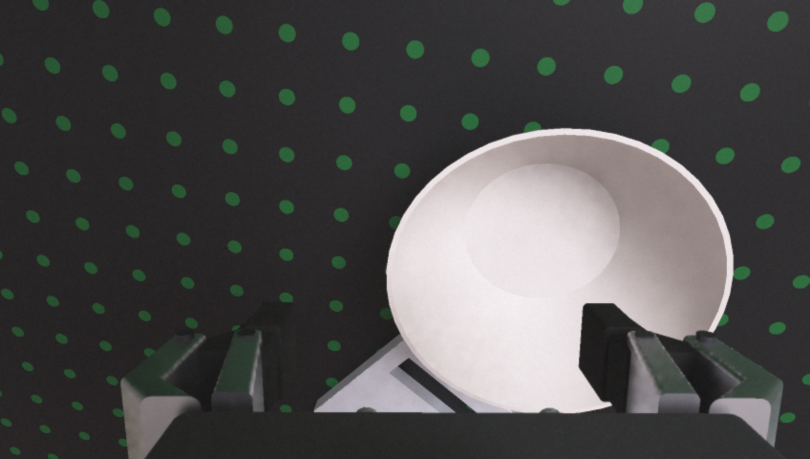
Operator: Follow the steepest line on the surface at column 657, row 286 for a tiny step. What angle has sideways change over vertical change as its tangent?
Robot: 34 deg
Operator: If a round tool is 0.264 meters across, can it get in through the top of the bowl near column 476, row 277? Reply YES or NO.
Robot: NO
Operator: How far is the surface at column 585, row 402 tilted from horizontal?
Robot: 73 deg
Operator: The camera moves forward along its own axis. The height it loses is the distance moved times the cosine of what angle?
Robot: 28 deg
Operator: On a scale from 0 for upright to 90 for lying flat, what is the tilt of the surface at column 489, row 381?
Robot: 25 deg
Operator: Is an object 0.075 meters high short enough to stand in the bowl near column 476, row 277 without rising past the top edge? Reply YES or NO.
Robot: NO
